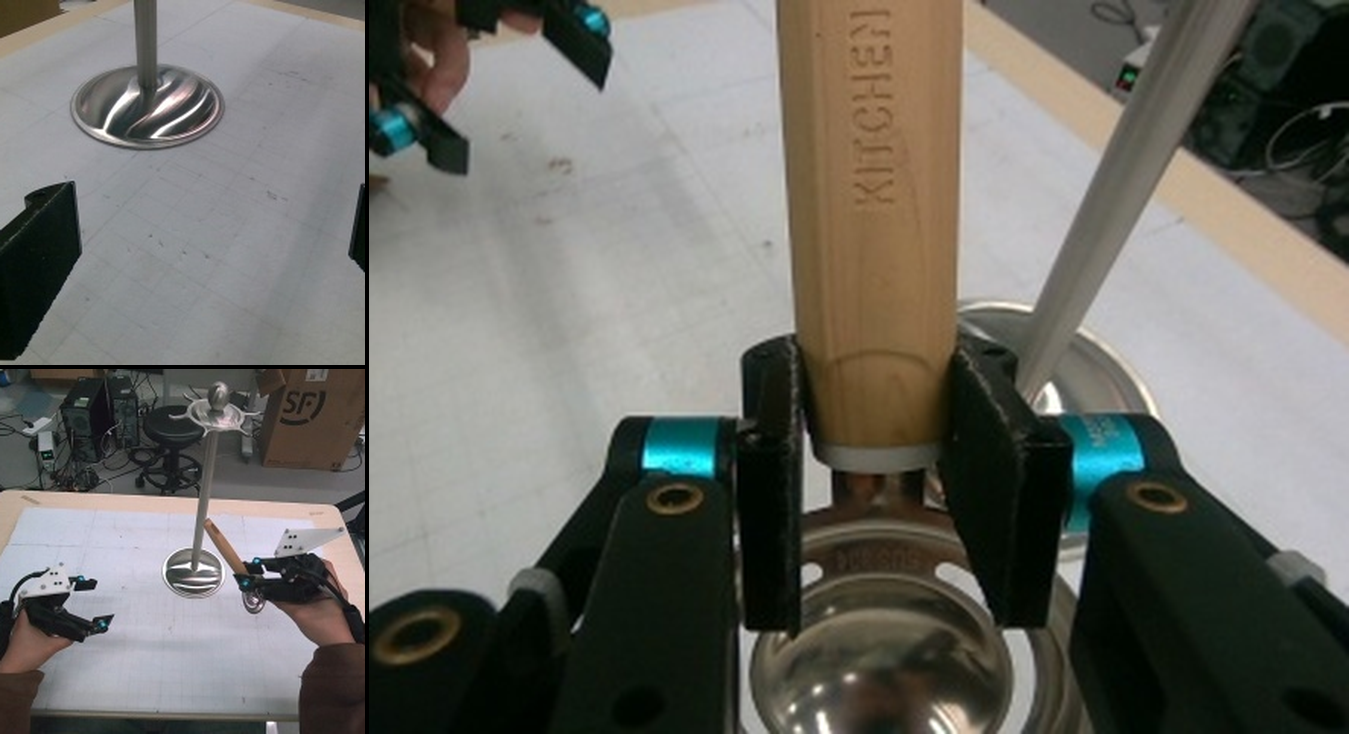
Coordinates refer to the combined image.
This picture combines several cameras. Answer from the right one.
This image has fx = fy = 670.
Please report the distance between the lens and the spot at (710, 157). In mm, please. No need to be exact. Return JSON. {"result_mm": 437}
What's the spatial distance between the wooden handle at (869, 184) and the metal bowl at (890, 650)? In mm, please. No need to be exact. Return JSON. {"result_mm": 62}
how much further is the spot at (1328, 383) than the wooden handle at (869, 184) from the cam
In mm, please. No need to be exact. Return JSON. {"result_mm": 278}
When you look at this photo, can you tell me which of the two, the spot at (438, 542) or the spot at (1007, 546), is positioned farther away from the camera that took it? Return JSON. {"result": "spot at (438, 542)"}
